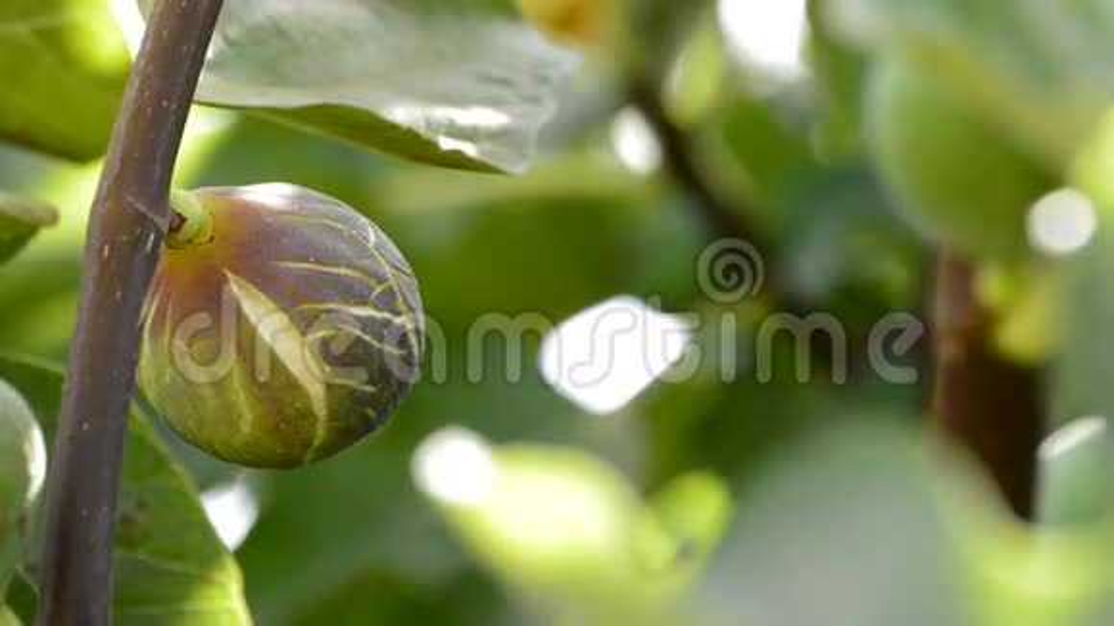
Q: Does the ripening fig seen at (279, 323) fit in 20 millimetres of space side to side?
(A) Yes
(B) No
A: B
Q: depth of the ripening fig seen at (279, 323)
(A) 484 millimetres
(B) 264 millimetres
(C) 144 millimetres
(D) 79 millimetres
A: A
